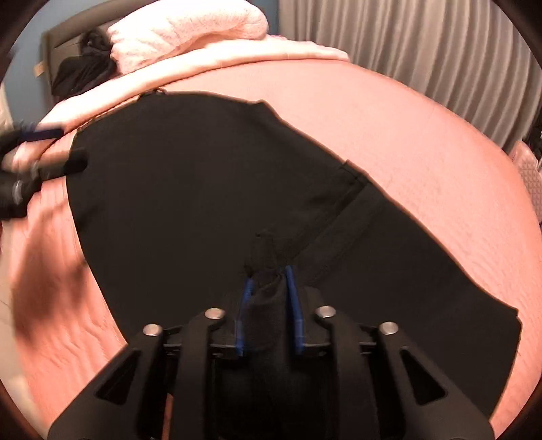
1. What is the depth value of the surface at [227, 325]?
about 2.7 in
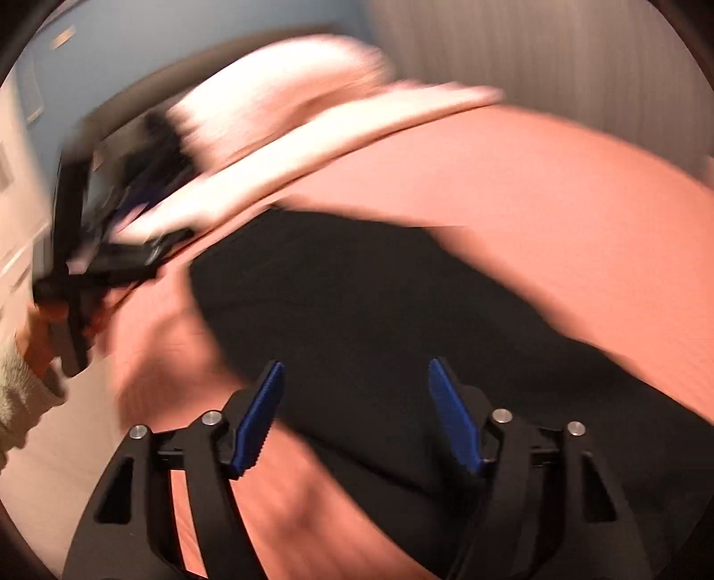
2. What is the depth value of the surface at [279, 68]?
about 27.2 in
